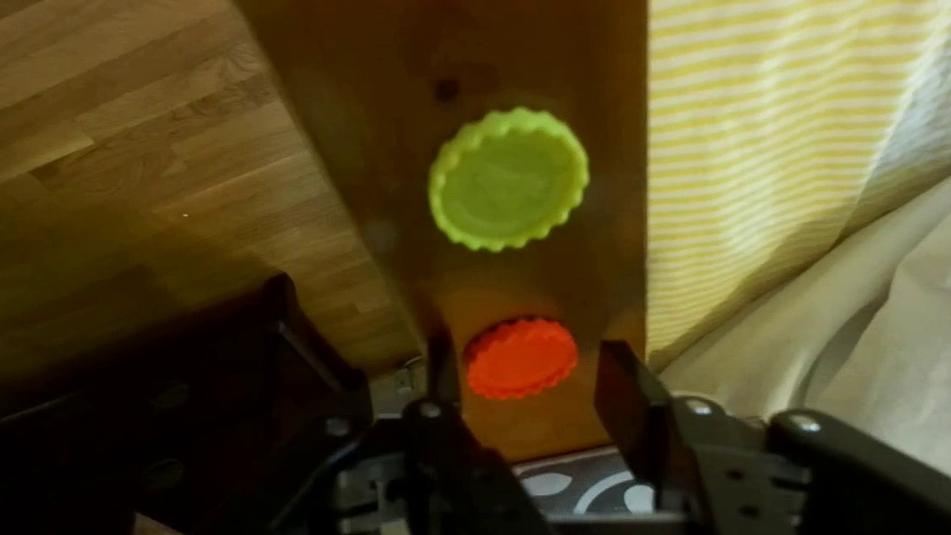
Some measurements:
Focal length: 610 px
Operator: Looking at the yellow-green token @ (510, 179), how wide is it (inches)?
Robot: 1.3 in
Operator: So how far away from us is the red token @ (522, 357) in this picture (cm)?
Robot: 17.0 cm
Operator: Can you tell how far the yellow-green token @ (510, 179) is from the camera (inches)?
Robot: 4.9 in
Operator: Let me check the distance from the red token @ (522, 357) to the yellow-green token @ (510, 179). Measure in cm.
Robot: 6.2 cm
